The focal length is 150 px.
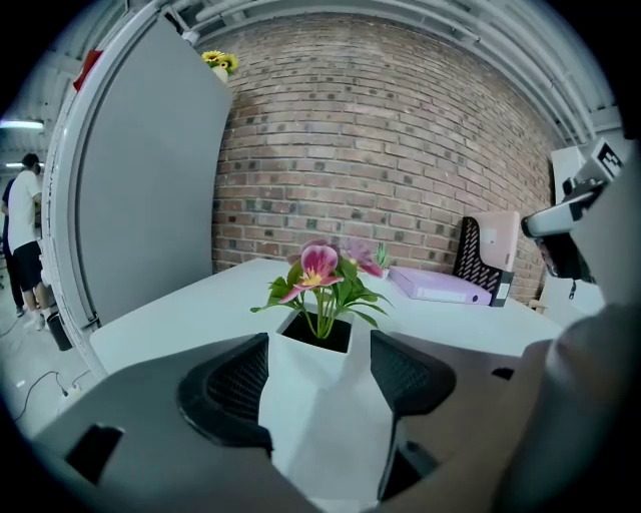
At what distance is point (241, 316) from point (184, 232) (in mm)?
432

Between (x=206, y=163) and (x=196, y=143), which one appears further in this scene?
(x=206, y=163)

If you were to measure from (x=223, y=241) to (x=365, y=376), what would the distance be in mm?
747

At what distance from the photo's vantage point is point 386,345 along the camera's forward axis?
0.243 ft

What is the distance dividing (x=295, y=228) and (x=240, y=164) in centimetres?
39.8

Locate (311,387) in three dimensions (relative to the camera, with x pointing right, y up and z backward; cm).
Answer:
(-0.9, -15.2, -14.4)

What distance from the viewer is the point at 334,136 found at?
0.524 meters

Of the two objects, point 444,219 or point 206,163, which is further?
point 444,219

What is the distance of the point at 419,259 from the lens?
59.4cm

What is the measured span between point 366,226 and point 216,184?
714 millimetres

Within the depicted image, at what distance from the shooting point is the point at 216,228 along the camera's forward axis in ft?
2.105

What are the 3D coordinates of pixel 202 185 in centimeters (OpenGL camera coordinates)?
(-45.8, 27.9, -47.4)

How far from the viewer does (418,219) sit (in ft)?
1.843

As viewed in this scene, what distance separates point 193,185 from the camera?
0.430 m

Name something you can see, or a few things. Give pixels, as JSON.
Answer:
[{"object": "grey panel", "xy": [151, 189]}, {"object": "blooms", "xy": [321, 270]}]

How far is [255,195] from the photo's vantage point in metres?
0.599

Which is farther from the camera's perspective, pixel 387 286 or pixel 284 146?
pixel 284 146

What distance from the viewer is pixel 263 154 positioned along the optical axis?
0.561 m
